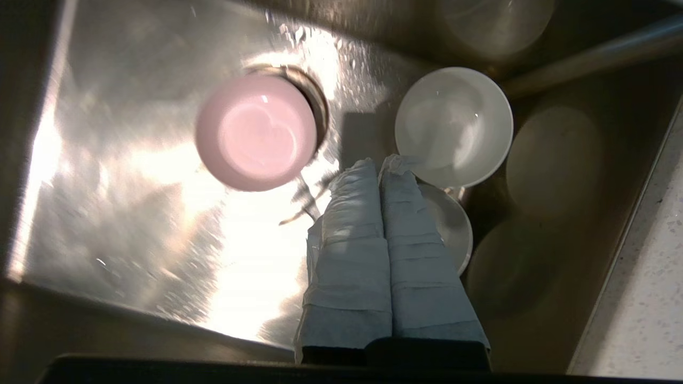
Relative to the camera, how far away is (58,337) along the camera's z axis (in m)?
0.36

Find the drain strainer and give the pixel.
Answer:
[315, 101]

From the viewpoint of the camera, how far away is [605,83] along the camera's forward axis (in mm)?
249

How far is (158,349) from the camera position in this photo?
0.39 m

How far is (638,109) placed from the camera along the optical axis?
22.1 centimetres

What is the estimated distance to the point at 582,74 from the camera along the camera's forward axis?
0.893ft

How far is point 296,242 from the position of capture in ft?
1.35

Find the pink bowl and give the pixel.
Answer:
(256, 130)

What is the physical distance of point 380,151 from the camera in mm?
402
